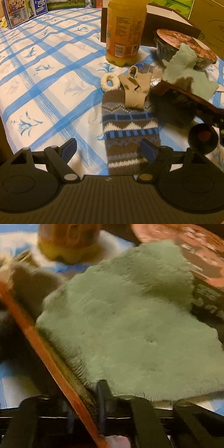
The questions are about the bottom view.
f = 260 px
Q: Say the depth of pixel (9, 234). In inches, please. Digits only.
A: 13.3
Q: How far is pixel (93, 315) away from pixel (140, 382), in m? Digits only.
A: 0.072
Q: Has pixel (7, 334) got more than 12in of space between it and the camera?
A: No
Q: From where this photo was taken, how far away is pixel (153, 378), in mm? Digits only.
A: 228
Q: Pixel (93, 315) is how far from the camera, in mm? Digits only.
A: 231
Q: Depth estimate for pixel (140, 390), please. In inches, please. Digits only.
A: 8.6
